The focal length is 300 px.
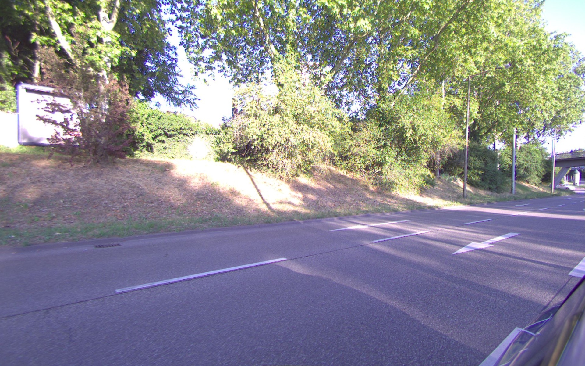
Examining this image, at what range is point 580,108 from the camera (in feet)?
146

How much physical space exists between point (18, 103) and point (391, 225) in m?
18.1

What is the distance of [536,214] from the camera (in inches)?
603

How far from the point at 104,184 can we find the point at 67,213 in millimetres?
2257

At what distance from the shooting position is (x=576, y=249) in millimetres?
6985

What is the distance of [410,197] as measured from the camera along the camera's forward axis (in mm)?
21271

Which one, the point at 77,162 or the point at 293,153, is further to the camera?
the point at 293,153

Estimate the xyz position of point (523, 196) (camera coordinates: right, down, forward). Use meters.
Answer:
(24.29, 1.69, 31.27)

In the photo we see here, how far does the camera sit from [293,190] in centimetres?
1593

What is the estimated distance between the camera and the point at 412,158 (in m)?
23.1

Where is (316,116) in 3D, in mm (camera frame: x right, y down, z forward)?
(1390, -3003, 14984)

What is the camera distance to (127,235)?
7.62 meters

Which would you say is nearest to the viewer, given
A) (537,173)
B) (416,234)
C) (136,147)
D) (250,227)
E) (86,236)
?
(86,236)

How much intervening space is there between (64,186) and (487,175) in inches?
1498

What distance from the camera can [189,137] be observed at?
20197 millimetres

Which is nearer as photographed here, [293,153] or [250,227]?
[250,227]

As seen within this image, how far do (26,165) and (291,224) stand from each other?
32.5 ft

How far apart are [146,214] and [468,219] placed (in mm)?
12467

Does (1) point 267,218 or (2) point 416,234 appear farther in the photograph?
(1) point 267,218

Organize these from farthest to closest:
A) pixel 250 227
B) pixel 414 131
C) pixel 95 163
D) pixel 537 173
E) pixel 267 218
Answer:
pixel 537 173
pixel 414 131
pixel 95 163
pixel 267 218
pixel 250 227

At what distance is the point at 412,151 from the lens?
22.3m

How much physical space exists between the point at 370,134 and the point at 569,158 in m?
55.8

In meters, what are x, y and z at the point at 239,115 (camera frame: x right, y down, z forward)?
(-2.95, -3.65, 17.98)
